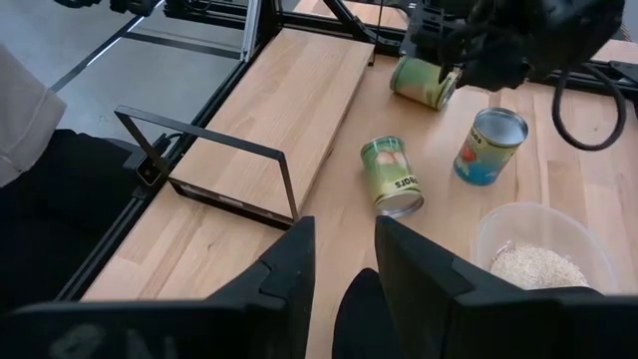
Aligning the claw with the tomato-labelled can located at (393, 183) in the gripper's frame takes 3.4 inches right and 3.8 inches down.
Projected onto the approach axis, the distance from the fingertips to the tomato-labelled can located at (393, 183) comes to 11.6 inches.
